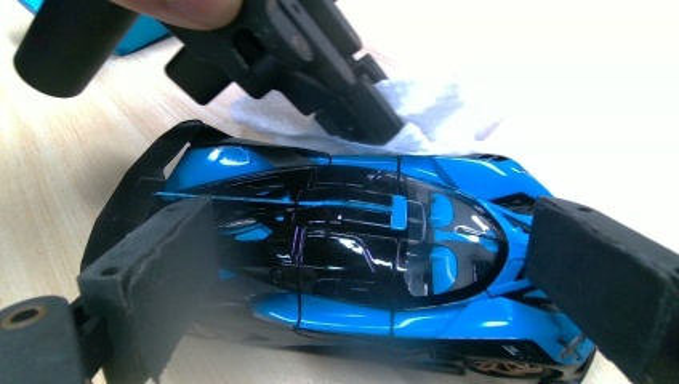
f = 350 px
Prompt: camera to the car seen at <449, 172> distance pls
1. 0.116m
2. 0.054m
3. 0.026m
Response: 1

Prompt: camera to the point at <532, 210> distance pls
1. 0.051m
2. 0.106m
Response: 2

Prompt: camera to the point at <575, 210> distance pls
1. 0.152m
2. 0.038m
3. 0.302m
4. 0.076m
Response: 4

Prompt: camera to the wipe seen at <433, 104> distance pls
1. 0.226m
2. 0.125m
3. 0.069m
Response: 2

Prompt: camera to the point at <623, 351> distance pls
1. 0.063m
2. 0.030m
3. 0.280m
4. 0.133m
Response: 1

Prompt: camera to the point at <104, 215> distance pls
1. 0.105m
2. 0.030m
3. 0.016m
4. 0.056m
Response: 1

Prompt: depth from camera for the point at <542, 247>
1. 0.080m
2. 0.156m
3. 0.304m
4. 0.590m
Response: 1

